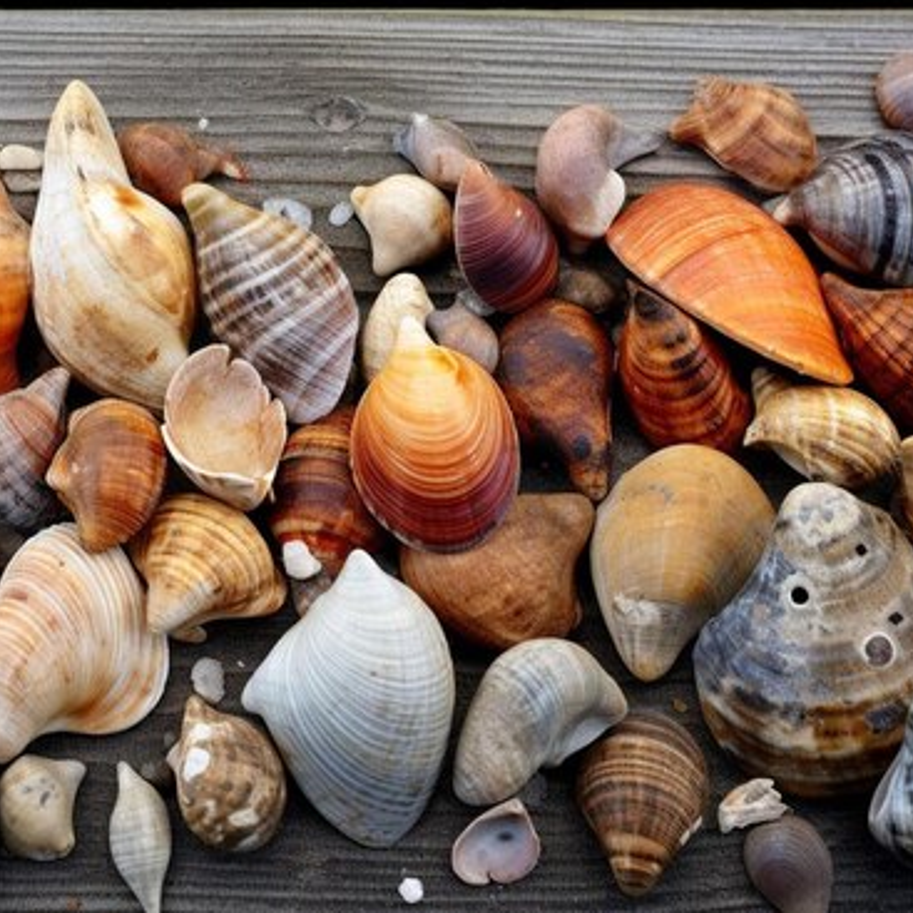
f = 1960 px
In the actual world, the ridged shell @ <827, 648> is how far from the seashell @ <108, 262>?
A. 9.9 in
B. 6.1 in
B

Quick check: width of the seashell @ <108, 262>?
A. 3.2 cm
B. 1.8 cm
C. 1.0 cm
A

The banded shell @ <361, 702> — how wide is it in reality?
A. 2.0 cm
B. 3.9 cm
B

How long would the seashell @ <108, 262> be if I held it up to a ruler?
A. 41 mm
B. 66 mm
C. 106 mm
B

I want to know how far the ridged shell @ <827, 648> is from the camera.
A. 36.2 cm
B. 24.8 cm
A

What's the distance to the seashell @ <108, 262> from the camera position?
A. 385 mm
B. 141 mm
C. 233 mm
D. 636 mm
A

